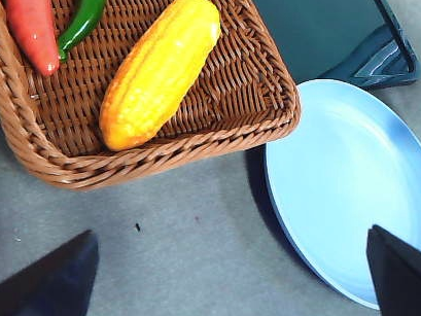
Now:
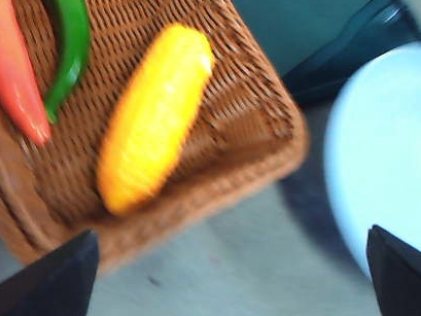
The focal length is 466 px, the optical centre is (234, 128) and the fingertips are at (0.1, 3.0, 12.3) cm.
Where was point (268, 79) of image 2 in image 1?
[270, 54]
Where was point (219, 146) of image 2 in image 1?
[216, 116]
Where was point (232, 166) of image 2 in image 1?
[228, 127]
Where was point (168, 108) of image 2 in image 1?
[176, 60]
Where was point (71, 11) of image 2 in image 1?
out of view
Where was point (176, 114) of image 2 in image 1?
[182, 67]
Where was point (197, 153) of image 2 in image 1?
[194, 118]
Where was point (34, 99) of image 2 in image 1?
[48, 35]
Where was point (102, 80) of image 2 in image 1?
[112, 36]
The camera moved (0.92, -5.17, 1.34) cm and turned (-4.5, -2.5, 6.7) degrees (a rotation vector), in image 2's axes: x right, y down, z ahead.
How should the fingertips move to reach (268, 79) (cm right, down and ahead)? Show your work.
Match in image 1: (270, 54)
Lens distortion: small
Corrected for the turn = (270, 54) rotated by (4.5, 2.5, -6.7) degrees = (280, 11)
Disparity in y = 11 - 79 = -68 px
Pixels from centre = 11 - 128 = -117 px
Depth = (focal length · move down - pixels from centre · move ahead) / disparity = (466 · (-5.17) - (-117) · 1.34) / (-68) = (-2409.22 - (-156.78)) / (-68) = -2252.44 / (-68) = 33.1 cm
Right of the camera = (x - centre x) · depth / focal length = (268 - 234) · 33.1 / 466 = 2.4 cm
Down from the camera = (y - centre y) · depth / focal length = (79 - 128) · 33.1 / 466 = -3.5 cm
Offset = (right, down, depth) - fingertips = (2.4, -3.5, 33.1) - (0.1, 3.0, 12.3) = (2.3, -6.5, 20.8) cm
Between the fingers? no
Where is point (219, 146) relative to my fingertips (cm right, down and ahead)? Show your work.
Match in image 1: (216, 116)
Lens distortion: small
Corrected for the turn = (216, 116) rotated by (4.5, 2.5, -6.7) degrees = (233, 80)
Disparity in y = 80 - 146 = -66 px
Pixels from centre = 80 - 128 = -48 px
Depth = (focal length · move down - pixels from centre · move ahead) / disparity = (466 · (-5.17) - (-48) · 1.34) / (-66) = (-2409.22 - (-64.32)) / (-66) = -2344.9 / (-66) = 35.5 cm
Right of the camera = (x - centre x) · depth / focal length = (219 - 234) · 35.5 / 466 = -1.1 cm
Down from the camera = (y - centre y) · depth / focal length = (146 - 128) · 35.5 / 466 = 1.4 cm
Offset = (right, down, depth) - fingertips = (-1.1, 1.4, 35.5) - (0.1, 3.0, 12.3) = (-1.2, -1.6, 23.2) cm
Between the fingers? no
